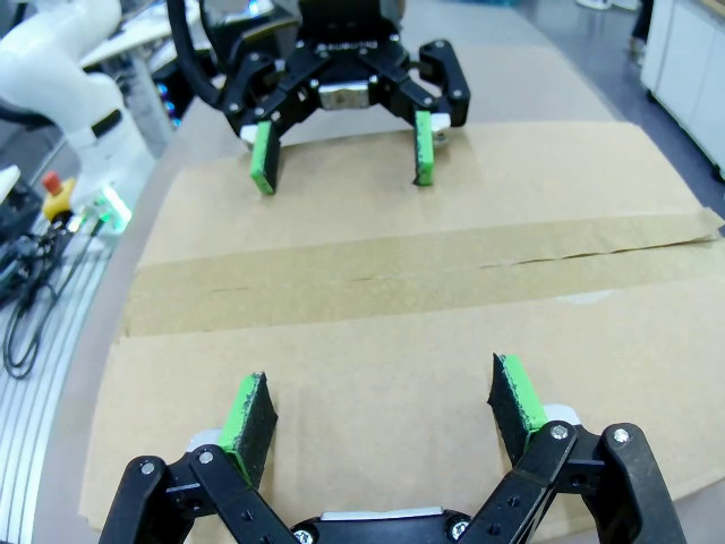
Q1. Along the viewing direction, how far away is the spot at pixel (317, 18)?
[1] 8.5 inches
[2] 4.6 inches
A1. [1]

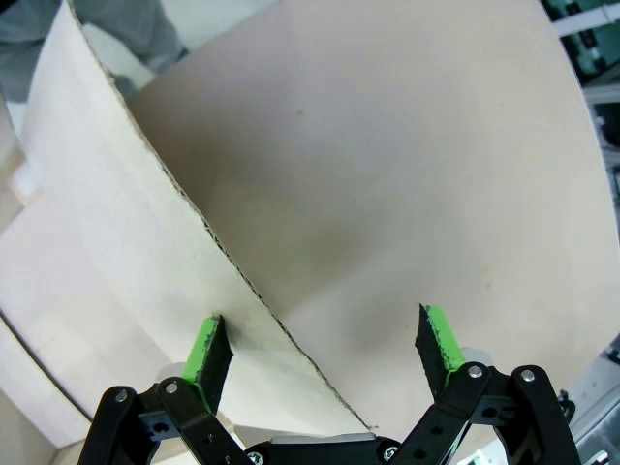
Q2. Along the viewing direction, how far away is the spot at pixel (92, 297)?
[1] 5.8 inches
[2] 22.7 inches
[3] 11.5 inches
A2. [3]

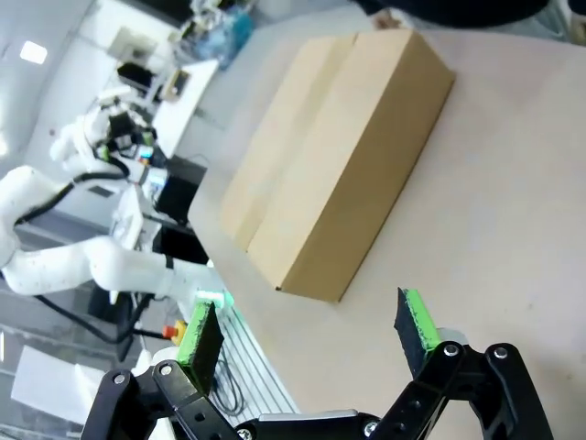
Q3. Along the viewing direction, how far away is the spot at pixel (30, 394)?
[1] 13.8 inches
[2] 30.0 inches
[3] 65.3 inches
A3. [2]

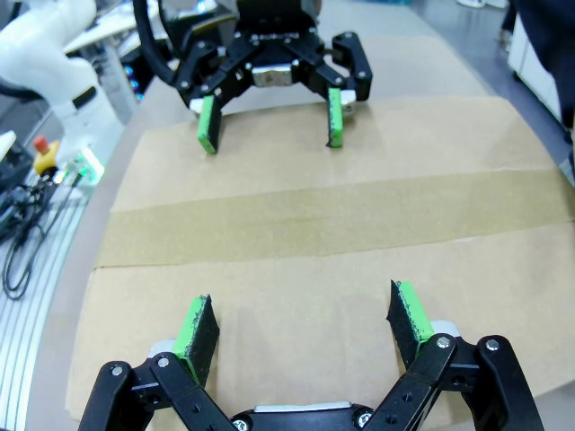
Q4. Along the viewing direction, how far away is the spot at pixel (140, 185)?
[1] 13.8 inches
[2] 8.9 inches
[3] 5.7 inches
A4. [2]

